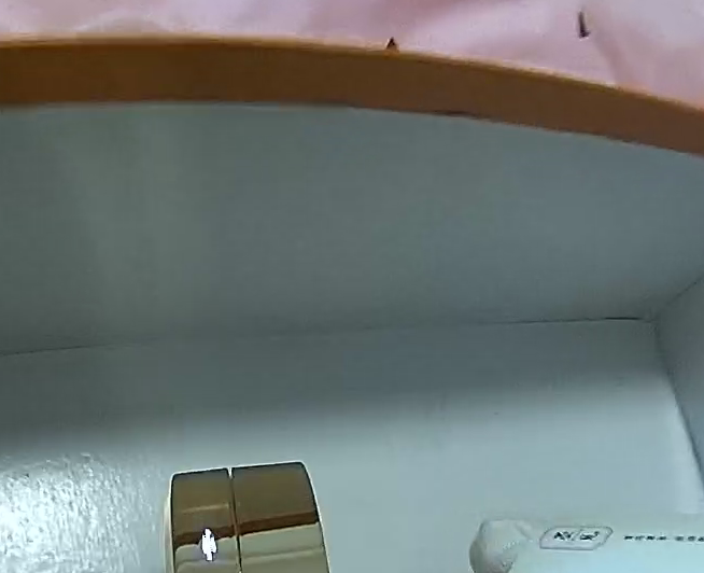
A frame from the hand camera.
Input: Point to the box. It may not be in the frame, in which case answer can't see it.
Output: x=263, y=78
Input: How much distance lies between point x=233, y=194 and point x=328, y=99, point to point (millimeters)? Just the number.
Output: 33
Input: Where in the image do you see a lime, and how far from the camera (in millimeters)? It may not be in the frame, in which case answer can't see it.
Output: can't see it
